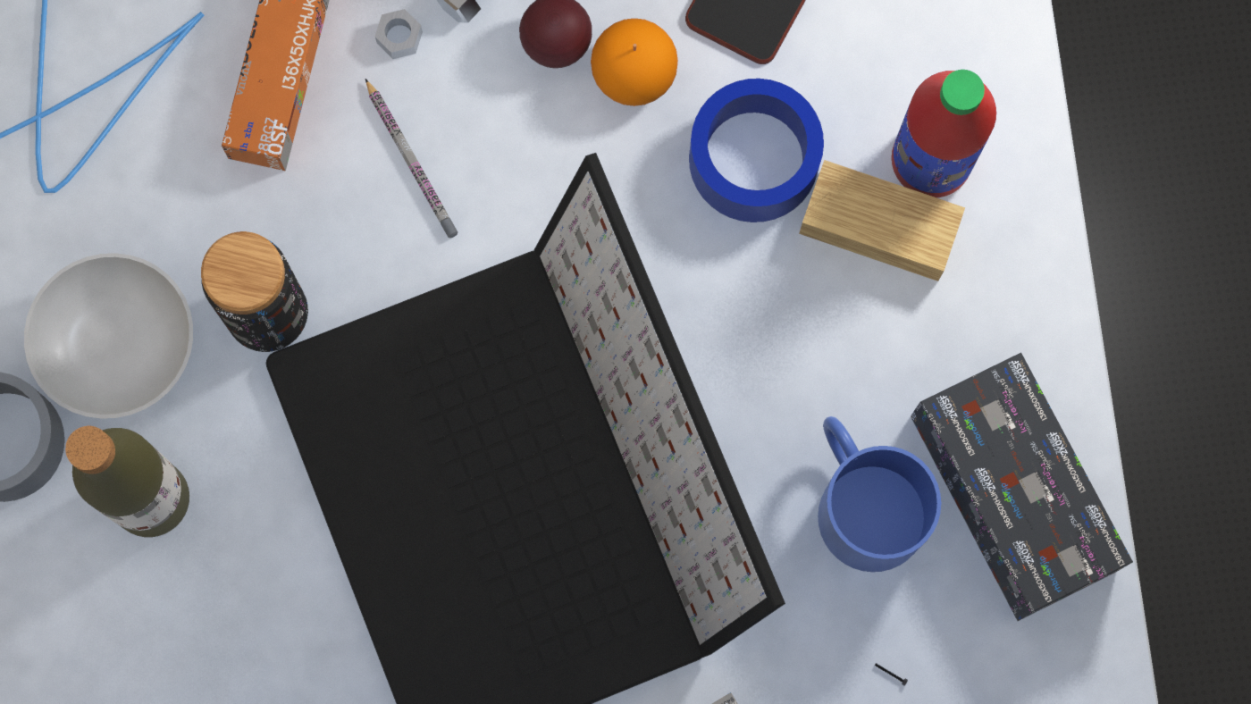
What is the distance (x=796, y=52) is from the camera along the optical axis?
1976 mm

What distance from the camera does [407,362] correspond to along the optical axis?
1.911m

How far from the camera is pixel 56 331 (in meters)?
1.916

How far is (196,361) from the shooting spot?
6.311 feet

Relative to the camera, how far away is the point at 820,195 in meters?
1.918

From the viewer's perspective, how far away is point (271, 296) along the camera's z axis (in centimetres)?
179.2

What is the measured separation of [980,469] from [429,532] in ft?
1.355

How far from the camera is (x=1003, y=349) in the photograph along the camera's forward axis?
1929 millimetres

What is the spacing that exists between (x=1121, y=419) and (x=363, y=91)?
99.0cm

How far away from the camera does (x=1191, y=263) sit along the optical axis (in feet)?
8.615

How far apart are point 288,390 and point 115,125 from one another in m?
0.256

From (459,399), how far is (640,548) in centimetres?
17.8

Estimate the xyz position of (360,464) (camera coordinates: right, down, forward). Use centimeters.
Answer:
(-20.0, 8.5, 189.6)

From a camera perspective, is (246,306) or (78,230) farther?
(78,230)

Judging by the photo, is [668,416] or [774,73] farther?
[774,73]

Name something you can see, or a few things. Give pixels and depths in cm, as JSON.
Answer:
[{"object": "pencil", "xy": [411, 161], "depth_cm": 194.8}, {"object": "bottle", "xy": [127, 480], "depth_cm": 173.5}]

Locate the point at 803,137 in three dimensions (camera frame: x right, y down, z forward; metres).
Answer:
(0.137, -0.165, 1.931)

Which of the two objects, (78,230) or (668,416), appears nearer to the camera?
(668,416)
